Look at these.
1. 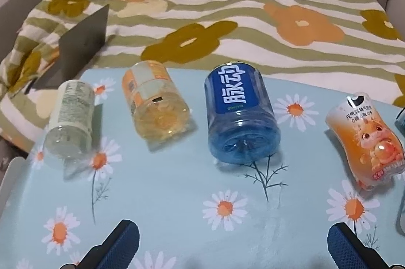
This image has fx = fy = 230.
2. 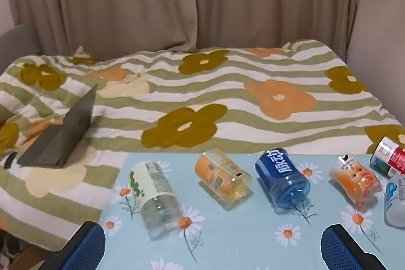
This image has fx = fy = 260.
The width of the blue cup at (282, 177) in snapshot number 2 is 6.0 cm.
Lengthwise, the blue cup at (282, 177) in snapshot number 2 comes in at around 11.0 cm.
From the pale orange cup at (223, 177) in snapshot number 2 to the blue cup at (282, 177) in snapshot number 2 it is 9.1 cm.
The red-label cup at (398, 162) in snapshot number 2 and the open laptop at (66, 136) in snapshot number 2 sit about 89.5 cm from each other.
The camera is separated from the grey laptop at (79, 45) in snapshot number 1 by 55.3 cm.
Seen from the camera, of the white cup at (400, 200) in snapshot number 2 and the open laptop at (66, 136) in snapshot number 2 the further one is the open laptop.
